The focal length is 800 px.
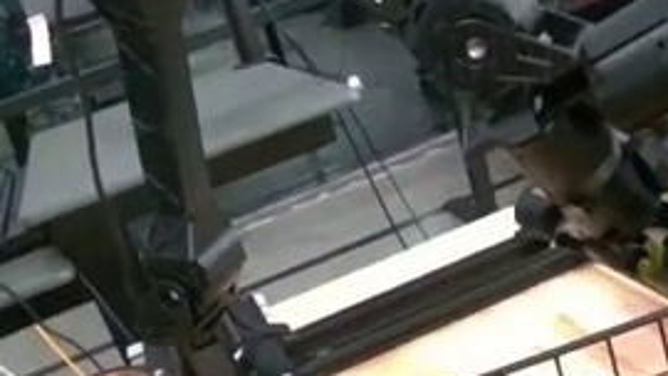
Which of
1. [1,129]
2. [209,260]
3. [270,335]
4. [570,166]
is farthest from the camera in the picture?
[1,129]

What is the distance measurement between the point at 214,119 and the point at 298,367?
1.845 ft

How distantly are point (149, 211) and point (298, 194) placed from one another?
3033 millimetres

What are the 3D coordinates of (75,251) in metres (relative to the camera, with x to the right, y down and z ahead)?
(-0.326, 0.081, 1.004)

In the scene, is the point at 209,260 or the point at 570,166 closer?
the point at 570,166

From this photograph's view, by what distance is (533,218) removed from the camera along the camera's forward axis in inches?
24.91

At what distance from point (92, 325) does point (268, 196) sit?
2.65 m

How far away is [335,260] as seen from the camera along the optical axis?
10.022 ft

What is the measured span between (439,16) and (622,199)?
17.8cm

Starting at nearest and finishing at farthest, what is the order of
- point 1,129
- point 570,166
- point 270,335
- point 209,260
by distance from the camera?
point 570,166, point 209,260, point 270,335, point 1,129

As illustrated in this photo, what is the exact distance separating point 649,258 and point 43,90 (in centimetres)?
339.4

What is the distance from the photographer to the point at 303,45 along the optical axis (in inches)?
141.67

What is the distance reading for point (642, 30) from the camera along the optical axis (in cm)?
48.9

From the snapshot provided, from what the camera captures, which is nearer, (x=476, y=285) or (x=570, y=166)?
(x=570, y=166)

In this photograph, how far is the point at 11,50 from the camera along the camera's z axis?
3517mm

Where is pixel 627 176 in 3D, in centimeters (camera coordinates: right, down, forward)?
(19.9, -0.6, 54.6)

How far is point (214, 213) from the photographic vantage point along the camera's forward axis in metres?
0.64

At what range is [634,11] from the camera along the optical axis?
0.49m

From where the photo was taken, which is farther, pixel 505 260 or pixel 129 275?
pixel 505 260

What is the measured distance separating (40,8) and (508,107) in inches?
38.61

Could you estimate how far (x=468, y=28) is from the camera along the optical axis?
500mm

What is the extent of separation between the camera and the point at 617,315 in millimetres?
657

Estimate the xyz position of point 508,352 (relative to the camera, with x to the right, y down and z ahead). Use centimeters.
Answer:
(14.5, 13.7, 65.3)
